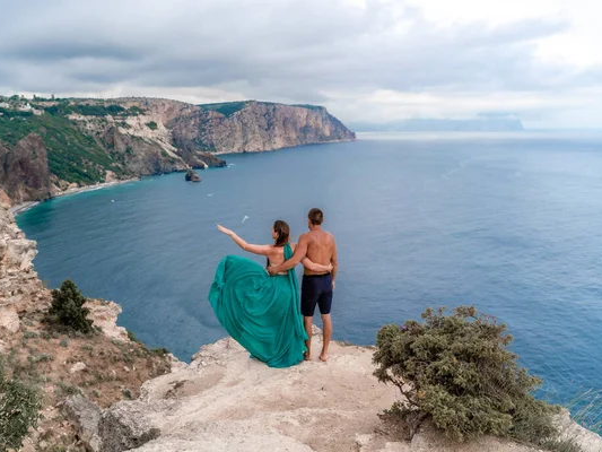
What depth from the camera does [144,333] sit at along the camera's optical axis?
3594 cm

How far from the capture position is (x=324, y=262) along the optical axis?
8.99 meters

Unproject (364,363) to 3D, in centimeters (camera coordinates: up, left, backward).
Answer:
(-325, -149, -1033)

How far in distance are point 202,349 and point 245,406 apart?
687 centimetres

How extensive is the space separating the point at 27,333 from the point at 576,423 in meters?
18.3

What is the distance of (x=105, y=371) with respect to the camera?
1773 centimetres

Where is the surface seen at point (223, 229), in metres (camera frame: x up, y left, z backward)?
(-0.08, 1.60, -8.94)

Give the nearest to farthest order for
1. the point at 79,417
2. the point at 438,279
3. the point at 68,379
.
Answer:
the point at 79,417 < the point at 68,379 < the point at 438,279

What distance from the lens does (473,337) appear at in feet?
22.4

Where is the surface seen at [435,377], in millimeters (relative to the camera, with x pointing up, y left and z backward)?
(-2287, -2021, -6588)

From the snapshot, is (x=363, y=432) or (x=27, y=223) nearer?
(x=363, y=432)

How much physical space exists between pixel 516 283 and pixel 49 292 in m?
39.6

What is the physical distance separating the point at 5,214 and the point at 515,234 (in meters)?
57.3

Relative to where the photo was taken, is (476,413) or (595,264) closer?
(476,413)

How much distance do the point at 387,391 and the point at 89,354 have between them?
1401cm

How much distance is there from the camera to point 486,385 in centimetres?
656

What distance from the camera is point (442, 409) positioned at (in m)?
6.06

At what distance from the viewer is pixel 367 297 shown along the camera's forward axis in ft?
134

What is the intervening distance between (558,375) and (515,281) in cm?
1610

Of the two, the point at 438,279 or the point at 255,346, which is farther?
the point at 438,279

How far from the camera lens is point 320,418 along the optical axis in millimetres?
7602

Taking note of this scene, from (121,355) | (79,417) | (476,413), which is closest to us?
(476,413)

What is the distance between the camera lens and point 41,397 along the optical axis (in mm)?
7219
